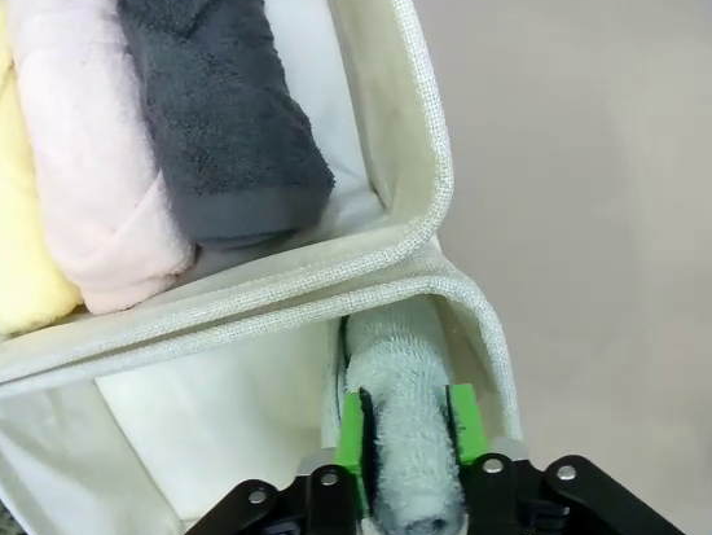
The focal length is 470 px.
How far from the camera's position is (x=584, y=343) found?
329mm

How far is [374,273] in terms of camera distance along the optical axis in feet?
0.55

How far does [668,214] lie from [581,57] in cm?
13.7

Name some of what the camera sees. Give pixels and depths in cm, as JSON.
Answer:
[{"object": "mint green towel", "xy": [404, 385], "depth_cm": 14.2}]

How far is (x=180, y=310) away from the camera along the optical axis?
0.553 ft

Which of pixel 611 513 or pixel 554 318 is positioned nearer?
pixel 611 513

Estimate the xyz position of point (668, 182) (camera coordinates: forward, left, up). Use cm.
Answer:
(29.6, -23.5, 6.7)

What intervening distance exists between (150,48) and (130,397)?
0.25 meters

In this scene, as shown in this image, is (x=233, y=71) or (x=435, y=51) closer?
(x=233, y=71)

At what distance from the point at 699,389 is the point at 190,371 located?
0.45 meters

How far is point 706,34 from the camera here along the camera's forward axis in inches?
10.37

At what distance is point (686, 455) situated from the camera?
375 mm

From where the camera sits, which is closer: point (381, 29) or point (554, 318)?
point (381, 29)

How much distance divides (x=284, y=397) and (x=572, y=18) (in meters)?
0.33

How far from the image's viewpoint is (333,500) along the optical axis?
0.307ft

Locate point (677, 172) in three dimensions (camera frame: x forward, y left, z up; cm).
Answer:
(29.4, -24.4, 7.4)

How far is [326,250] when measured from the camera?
182 mm

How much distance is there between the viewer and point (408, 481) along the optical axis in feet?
0.36
